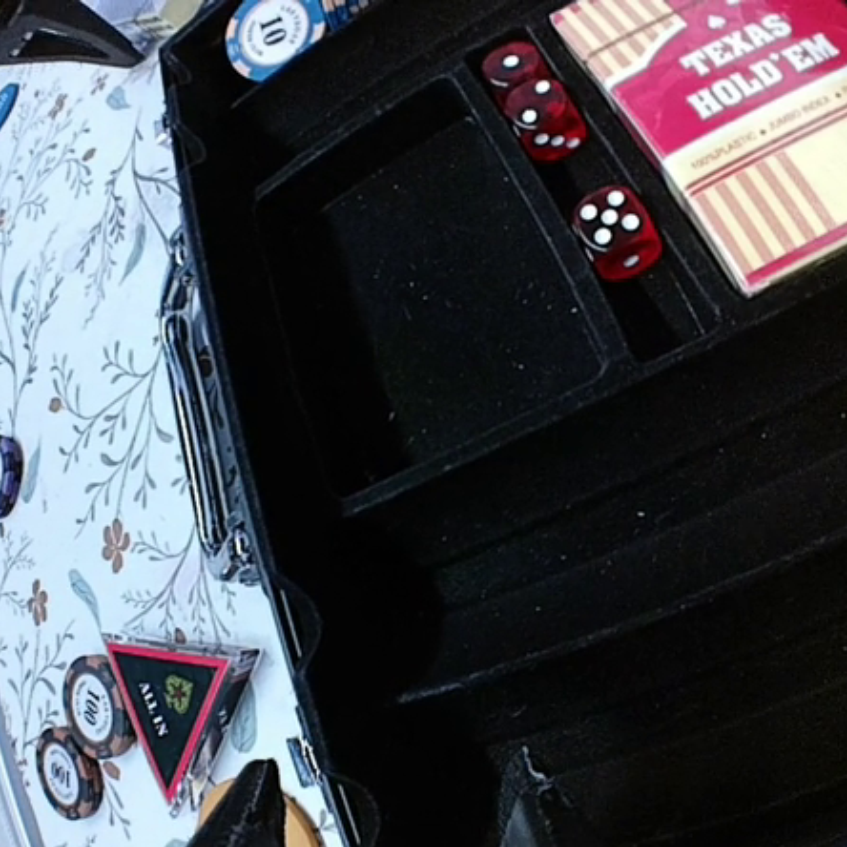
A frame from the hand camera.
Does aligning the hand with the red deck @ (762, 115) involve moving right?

yes

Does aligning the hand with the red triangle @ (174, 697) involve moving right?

no

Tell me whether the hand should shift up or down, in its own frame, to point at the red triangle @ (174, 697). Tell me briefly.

Go down.

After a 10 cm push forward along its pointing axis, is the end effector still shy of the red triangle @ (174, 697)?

no

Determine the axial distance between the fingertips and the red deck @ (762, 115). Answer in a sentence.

The red deck @ (762, 115) lies ahead of the gripper tips, along the gripper axis, by 6.5 cm.

